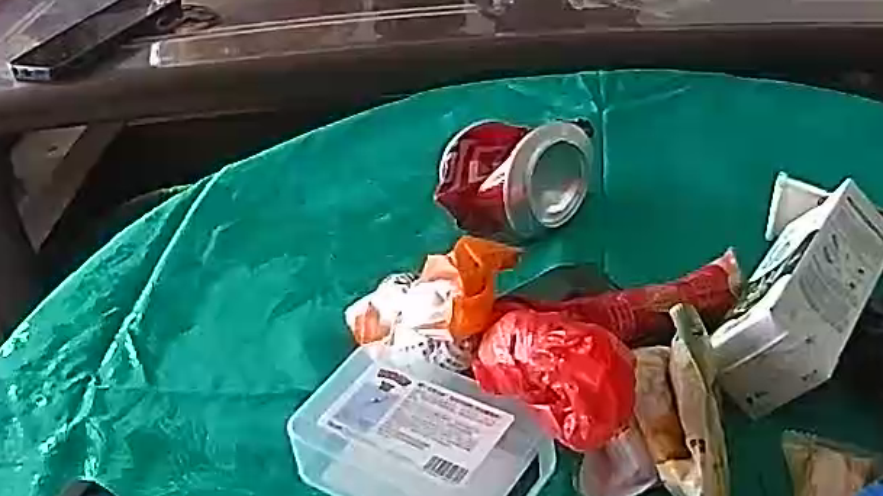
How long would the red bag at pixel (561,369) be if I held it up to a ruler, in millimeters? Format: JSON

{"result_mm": 60}

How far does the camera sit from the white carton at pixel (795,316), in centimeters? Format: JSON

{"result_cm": 33.5}

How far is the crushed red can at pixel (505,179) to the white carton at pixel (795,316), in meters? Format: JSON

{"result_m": 0.172}

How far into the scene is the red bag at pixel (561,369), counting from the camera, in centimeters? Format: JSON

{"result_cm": 29.1}

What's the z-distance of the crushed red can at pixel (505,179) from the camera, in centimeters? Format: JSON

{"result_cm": 45.0}

